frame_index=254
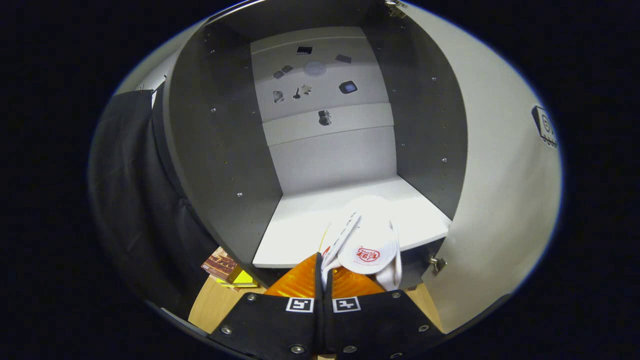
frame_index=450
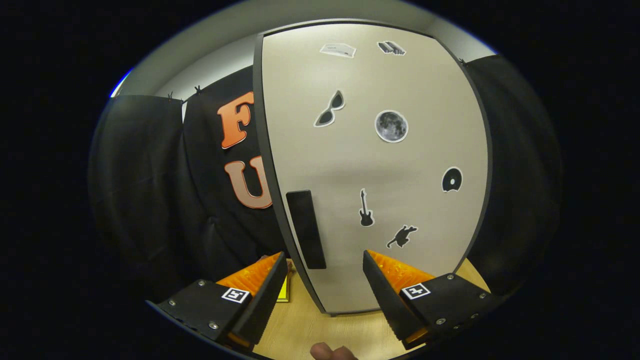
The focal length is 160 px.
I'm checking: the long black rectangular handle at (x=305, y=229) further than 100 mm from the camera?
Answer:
Yep.
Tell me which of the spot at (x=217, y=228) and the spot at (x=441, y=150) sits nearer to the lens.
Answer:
The spot at (x=441, y=150).
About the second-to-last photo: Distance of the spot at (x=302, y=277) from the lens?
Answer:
97 mm.
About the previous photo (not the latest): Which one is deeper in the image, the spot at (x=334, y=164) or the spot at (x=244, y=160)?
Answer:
The spot at (x=334, y=164).
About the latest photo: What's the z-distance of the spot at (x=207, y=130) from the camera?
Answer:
741 mm.
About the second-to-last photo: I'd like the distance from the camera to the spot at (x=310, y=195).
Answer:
432 mm.
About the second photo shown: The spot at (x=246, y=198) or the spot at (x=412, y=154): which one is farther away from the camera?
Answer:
The spot at (x=246, y=198).
